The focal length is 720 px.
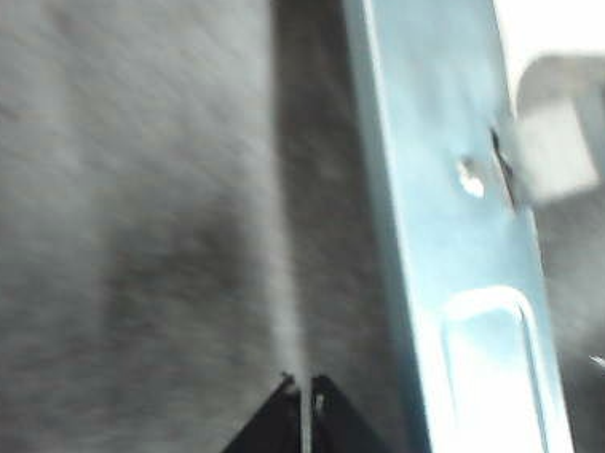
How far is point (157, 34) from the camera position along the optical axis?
14.3 centimetres

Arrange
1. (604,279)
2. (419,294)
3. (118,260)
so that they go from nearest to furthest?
(419,294), (118,260), (604,279)

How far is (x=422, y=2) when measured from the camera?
0.398 feet

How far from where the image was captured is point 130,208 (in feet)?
0.44

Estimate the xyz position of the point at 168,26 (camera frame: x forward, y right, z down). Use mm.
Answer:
(145, -27, -40)

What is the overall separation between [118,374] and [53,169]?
3.8 centimetres

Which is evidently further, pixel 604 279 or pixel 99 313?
pixel 604 279

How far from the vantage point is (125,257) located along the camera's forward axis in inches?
5.26

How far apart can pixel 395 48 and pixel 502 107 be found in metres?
0.02

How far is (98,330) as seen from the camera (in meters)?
0.13

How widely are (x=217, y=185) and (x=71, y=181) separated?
0.093 ft

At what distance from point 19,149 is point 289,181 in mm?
54

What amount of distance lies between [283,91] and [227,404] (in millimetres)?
66

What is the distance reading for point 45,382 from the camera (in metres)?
0.12

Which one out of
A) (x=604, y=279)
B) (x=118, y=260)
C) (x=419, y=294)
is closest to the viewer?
(x=419, y=294)

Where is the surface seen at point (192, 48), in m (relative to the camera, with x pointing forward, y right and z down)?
(0.147, -0.022, -0.036)

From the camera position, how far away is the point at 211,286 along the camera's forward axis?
0.14 m

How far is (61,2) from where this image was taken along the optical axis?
0.14 m

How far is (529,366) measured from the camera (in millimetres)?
123

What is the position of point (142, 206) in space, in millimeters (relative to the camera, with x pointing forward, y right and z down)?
(137, -30, -4)

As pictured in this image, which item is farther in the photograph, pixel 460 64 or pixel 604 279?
pixel 604 279

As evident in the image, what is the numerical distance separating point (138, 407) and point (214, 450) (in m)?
0.02

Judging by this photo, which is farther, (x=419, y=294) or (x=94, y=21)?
(x=94, y=21)
